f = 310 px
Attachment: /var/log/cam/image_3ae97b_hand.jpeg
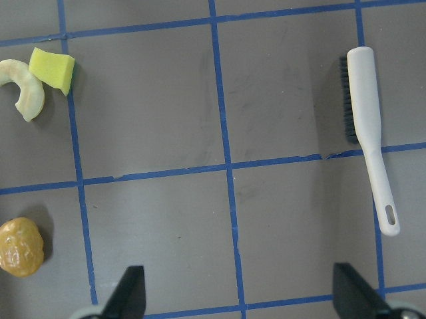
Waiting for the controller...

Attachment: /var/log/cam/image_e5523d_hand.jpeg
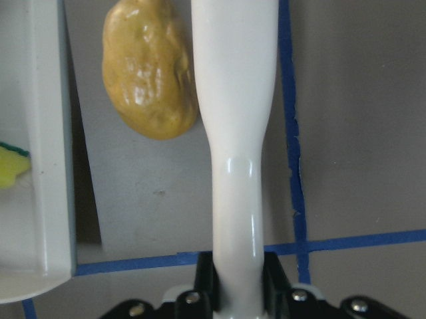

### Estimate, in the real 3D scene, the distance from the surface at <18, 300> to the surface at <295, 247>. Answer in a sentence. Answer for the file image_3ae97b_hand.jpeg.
The surface at <295, 247> lies at a distance from the surface at <18, 300> of about 18.5 in.

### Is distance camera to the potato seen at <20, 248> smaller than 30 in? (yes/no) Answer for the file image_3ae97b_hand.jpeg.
yes

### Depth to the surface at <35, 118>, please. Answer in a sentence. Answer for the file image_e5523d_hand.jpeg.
The range from the camera to the surface at <35, 118> is 9.4 in.

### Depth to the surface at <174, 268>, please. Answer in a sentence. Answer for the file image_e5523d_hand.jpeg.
The camera sees the surface at <174, 268> at a depth of 10.1 in.

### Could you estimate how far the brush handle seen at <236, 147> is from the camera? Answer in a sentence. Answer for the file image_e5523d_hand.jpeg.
As far as I can tell, the brush handle seen at <236, 147> is 5.9 in from the camera.

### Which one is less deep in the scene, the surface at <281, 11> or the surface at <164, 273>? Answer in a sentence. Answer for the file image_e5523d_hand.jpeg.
Between the surface at <281, 11> and the surface at <164, 273>, the lens is nearest to the surface at <281, 11>.

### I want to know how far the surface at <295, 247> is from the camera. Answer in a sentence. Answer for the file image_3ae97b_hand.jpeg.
The surface at <295, 247> appears at a camera distance of 20.2 in.

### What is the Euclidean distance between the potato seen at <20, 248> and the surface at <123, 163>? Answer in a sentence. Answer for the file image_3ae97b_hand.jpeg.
The distance of the potato seen at <20, 248> from the surface at <123, 163> is about 7.7 in.

